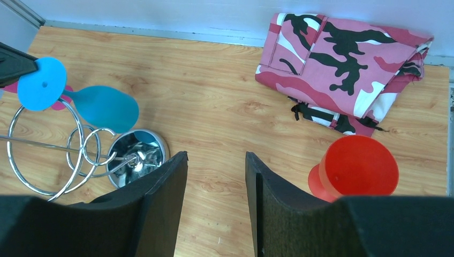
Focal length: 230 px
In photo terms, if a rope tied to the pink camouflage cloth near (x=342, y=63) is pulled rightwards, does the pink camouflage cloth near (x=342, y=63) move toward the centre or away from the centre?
Away from the centre
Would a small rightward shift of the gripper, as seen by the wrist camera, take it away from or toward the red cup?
Toward
